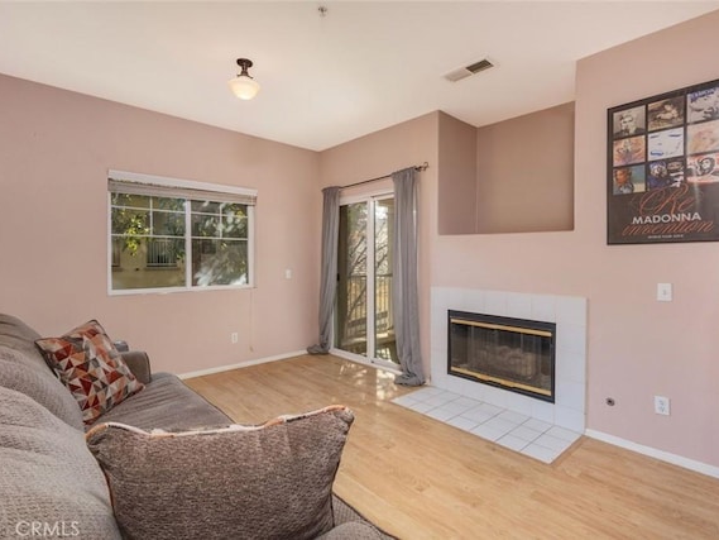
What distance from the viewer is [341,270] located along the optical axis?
4961mm

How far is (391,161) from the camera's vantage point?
13.7ft

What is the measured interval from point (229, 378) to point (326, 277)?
1693mm

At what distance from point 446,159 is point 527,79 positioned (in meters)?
1.00

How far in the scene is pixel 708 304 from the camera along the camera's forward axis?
227cm

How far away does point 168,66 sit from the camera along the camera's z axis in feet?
9.34

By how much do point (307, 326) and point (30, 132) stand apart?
135 inches

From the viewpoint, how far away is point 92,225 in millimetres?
3423

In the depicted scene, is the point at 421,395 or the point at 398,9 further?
the point at 421,395

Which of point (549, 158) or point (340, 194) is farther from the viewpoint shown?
point (340, 194)

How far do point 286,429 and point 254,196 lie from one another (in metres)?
4.01

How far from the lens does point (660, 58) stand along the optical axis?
8.01ft

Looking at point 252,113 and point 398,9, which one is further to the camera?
point 252,113

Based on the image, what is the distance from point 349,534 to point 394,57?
2.86m

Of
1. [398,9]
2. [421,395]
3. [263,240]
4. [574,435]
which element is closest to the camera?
[398,9]

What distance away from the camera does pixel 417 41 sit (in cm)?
252

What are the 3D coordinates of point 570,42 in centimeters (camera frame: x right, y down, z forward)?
(145, -156, 255)

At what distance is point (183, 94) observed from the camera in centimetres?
333

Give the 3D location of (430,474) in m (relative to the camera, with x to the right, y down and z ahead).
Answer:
(0.43, 1.25, 2.27)

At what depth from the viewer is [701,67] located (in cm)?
229

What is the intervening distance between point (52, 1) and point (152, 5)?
574 millimetres

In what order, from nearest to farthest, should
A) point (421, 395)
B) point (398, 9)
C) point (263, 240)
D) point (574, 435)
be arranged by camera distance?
1. point (398, 9)
2. point (574, 435)
3. point (421, 395)
4. point (263, 240)

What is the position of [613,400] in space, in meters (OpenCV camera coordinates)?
(1.80, 0.92, 2.64)
